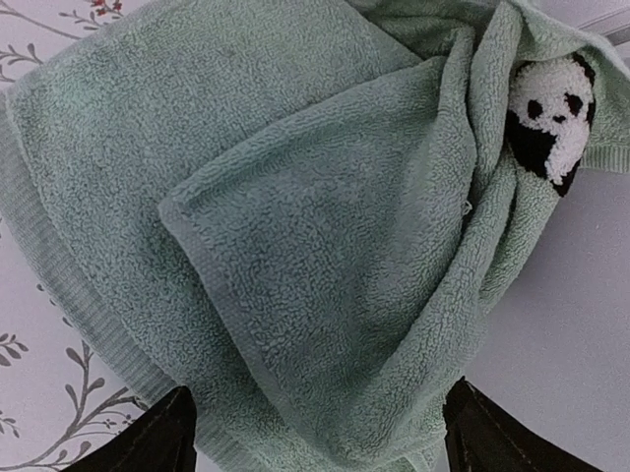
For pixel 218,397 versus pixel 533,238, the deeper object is pixel 533,238.
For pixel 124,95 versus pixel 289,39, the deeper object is pixel 289,39.
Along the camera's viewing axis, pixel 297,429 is 10 cm out.
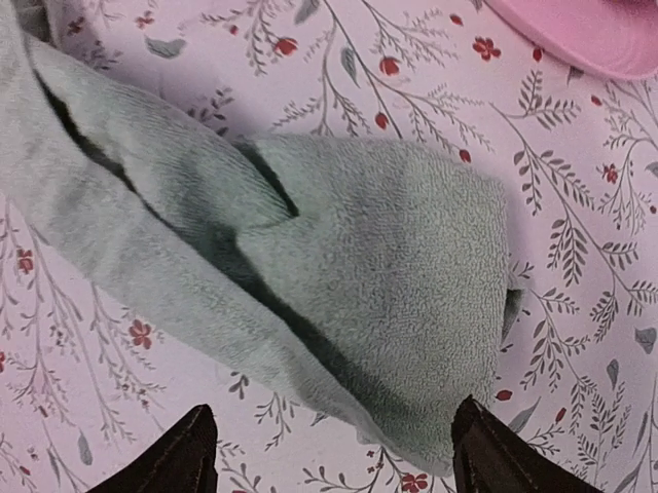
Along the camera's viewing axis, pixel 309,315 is 13 cm out.
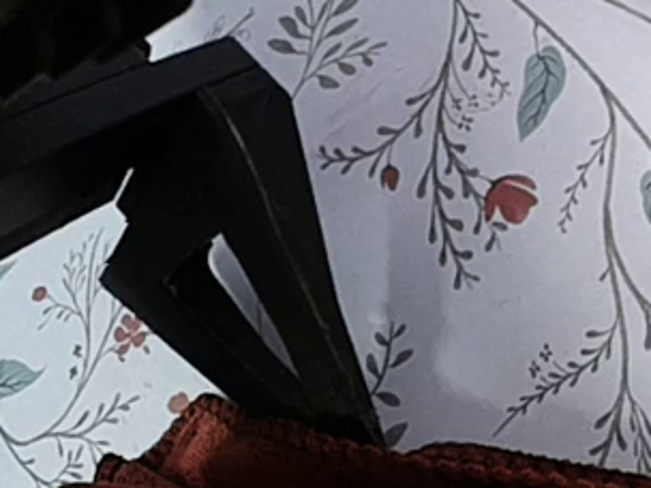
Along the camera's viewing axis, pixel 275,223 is 13 cm out.
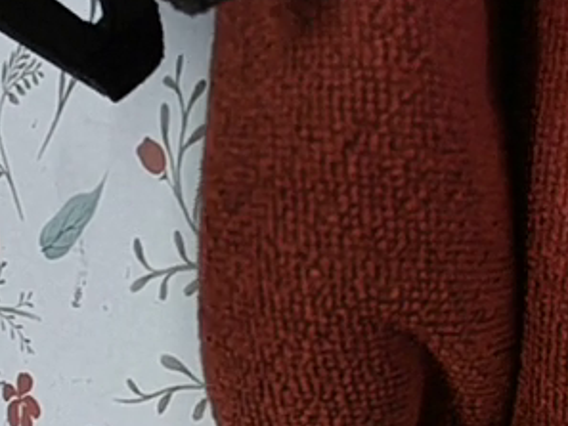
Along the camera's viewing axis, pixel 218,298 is 8 cm out.
